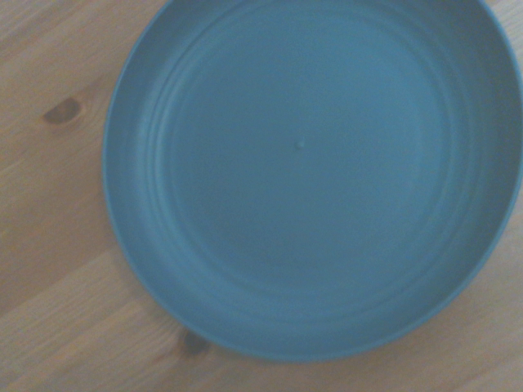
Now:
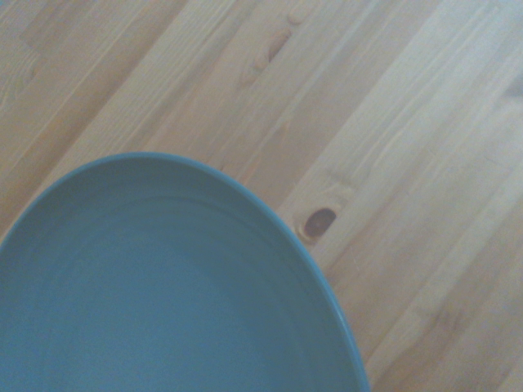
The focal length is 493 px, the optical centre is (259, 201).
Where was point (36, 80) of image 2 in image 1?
out of view
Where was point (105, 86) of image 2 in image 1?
out of view
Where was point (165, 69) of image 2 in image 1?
out of view
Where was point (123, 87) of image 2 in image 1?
out of view
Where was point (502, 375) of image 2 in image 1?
out of view
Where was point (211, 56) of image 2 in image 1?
out of view
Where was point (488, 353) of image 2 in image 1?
out of view
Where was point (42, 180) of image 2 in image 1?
out of view
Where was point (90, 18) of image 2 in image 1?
out of view
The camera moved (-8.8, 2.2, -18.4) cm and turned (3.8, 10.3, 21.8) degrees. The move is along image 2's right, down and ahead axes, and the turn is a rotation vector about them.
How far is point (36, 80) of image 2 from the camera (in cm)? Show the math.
Match in image 1: out of view, so can't triangulate
Estimated depth ~ 49.0 cm
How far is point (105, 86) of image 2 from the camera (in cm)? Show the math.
Match in image 1: out of view, so can't triangulate
Estimated depth ~ 48.0 cm
